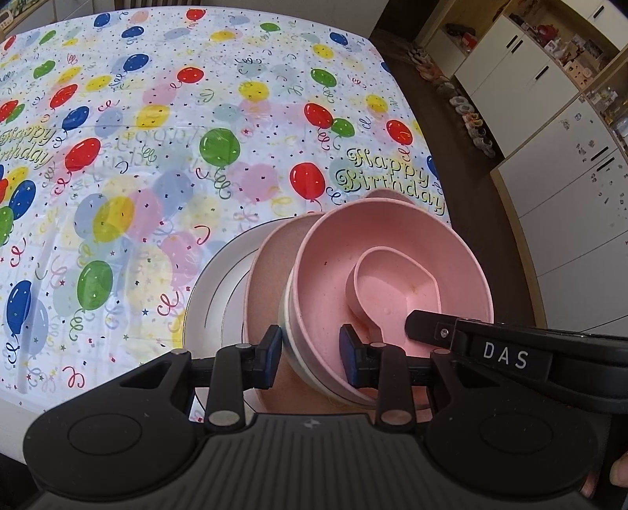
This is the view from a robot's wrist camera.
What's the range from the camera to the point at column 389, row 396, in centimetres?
7 cm
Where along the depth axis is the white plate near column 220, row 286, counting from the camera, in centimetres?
22 cm
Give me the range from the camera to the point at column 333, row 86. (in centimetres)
39 cm
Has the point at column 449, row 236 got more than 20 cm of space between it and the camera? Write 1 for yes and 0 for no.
0
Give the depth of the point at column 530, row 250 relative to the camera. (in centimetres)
147 cm
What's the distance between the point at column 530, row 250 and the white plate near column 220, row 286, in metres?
1.93 m
